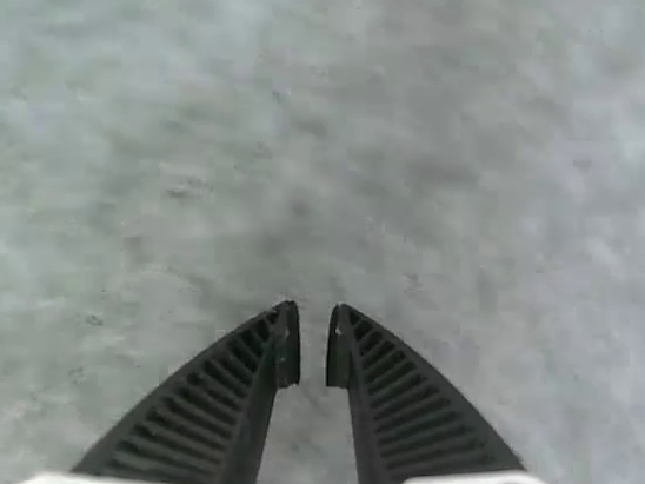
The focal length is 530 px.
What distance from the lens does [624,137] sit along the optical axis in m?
0.139

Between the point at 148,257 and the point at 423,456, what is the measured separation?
75 mm

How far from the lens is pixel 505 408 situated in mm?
138

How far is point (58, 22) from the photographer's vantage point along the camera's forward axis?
119 millimetres

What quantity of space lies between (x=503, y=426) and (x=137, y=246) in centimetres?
10.2

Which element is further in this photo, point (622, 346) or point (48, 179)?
point (622, 346)

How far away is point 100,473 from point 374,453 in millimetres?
40

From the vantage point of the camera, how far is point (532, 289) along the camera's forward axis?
0.137 m

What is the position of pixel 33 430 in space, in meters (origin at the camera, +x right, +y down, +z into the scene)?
(-0.065, 0.042, 0.123)

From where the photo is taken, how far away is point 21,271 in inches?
4.76

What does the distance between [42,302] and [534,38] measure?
13.5 cm

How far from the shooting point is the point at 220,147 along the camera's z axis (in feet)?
0.411

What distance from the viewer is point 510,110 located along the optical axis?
0.135 meters

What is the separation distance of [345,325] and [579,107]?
8.5 cm

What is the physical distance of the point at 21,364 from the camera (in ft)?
0.399

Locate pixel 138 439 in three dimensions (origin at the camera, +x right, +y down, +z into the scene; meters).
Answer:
(-0.029, 0.031, 0.084)

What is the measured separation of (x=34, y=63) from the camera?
11.9 cm

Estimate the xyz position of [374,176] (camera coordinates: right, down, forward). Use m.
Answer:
(0.013, -0.016, 0.131)

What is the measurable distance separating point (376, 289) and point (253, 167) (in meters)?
0.042
